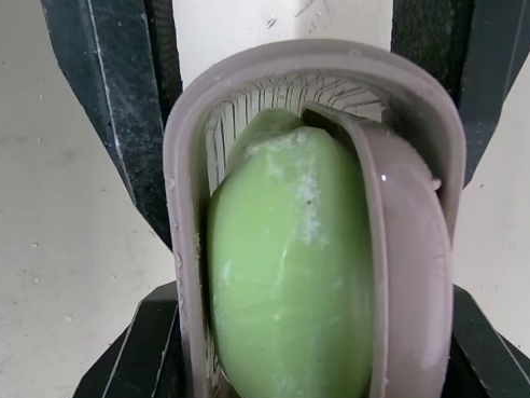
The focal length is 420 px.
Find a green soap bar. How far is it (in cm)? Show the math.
Pixel: (289, 250)
Endpoints: (210, 292), (372, 280)
Span in pixels = sqrt((372 - 210)^2 + (292 - 280)^2) = 162 px
Actual span: about 2.2 cm
Depth = focal length * actual span / span in pixels = 420 * 2.2 / 162 = 5.7 cm
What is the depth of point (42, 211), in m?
0.13
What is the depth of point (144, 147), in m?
0.06
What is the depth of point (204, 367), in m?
0.07
